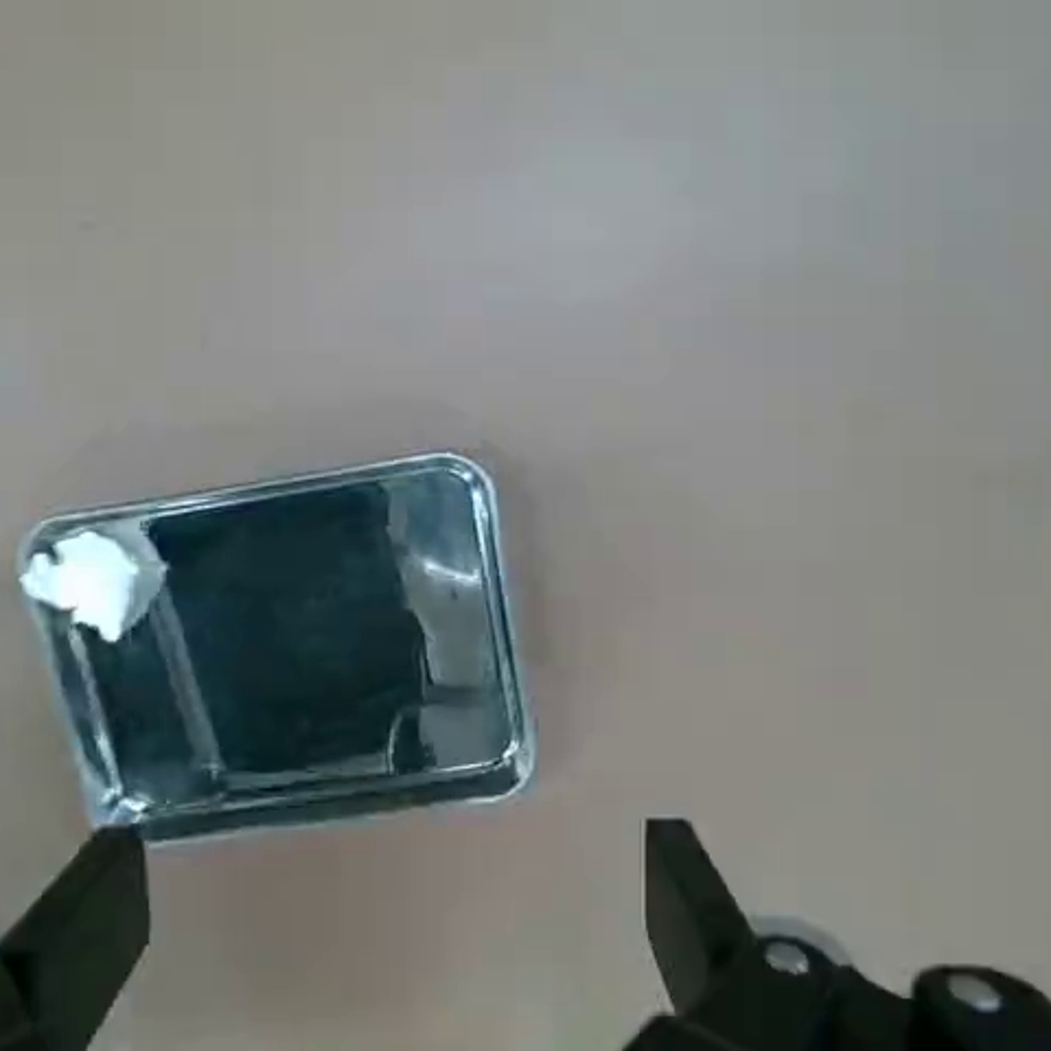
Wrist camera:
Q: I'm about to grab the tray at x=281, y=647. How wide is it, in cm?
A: 26.4 centimeters, roughly.
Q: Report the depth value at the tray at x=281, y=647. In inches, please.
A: The camera is 19.0 inches from the tray at x=281, y=647.
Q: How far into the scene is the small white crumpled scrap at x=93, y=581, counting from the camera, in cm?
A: Depth: 47.6 centimeters.
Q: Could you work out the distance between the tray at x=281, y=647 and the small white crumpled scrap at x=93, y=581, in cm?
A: Looks like 11.2 centimeters.
